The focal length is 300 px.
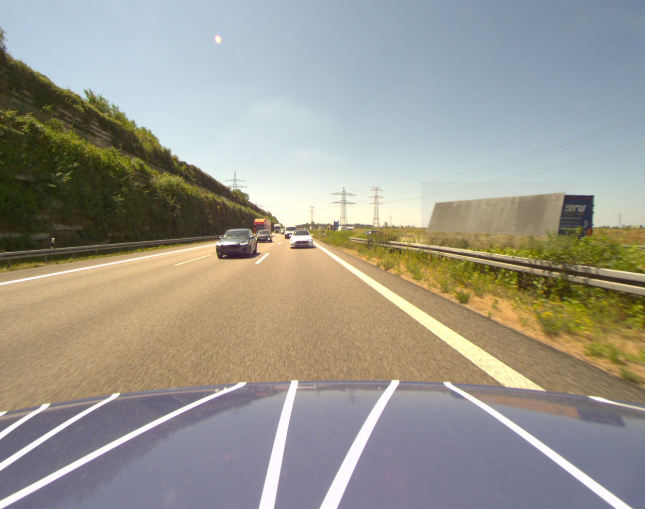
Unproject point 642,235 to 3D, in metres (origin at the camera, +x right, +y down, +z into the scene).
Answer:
(24.87, -1.66, 26.03)

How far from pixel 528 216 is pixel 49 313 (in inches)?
1064

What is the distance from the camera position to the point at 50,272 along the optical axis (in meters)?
12.1

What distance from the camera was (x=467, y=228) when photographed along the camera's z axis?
30453mm

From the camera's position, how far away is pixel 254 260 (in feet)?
52.0

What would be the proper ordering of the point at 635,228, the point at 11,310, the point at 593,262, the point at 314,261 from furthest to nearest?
the point at 635,228 → the point at 314,261 → the point at 11,310 → the point at 593,262

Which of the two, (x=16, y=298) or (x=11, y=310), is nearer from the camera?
(x=11, y=310)

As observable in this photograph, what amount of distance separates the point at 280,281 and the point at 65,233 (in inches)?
793

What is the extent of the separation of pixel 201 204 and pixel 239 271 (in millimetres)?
43907

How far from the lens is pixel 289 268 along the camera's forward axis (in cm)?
1235

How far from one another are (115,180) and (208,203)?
29331 millimetres

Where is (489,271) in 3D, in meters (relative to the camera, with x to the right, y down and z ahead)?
(4.43, 0.43, 8.63)

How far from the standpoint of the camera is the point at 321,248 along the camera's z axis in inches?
952

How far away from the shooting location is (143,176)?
104ft

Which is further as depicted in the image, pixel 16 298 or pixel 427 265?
pixel 427 265

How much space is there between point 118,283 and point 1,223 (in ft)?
41.0

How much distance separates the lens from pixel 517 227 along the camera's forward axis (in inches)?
946

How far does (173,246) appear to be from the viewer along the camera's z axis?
95.2 ft

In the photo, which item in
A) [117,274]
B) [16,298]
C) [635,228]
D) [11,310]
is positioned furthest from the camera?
[635,228]

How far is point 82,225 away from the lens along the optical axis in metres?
20.6

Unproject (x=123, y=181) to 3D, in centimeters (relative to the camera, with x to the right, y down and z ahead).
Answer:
(-1921, -701, 2627)

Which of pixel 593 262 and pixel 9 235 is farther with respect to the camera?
pixel 9 235

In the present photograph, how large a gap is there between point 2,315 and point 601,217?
26676mm
